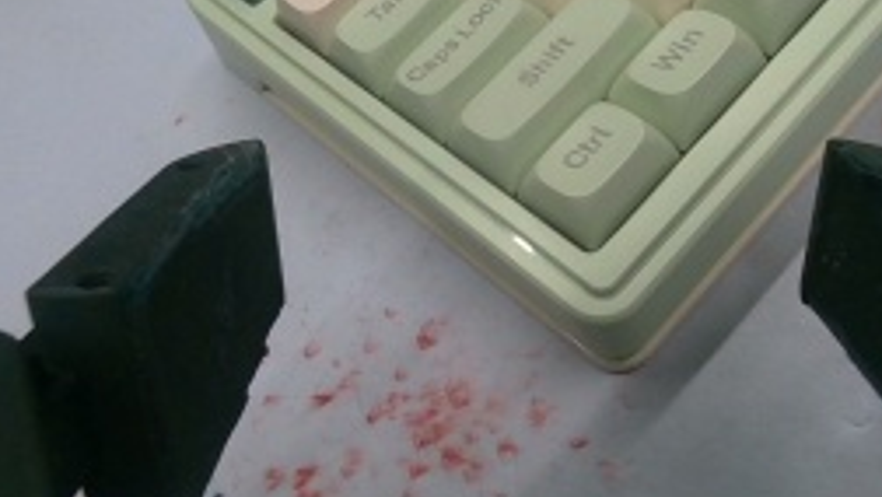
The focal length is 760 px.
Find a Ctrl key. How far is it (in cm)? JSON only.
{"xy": [610, 159], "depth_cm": 12.1}
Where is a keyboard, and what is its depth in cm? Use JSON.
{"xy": [579, 15], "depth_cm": 13.7}
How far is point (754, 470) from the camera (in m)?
0.120
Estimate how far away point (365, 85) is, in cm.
15.4
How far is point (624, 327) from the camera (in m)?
0.122
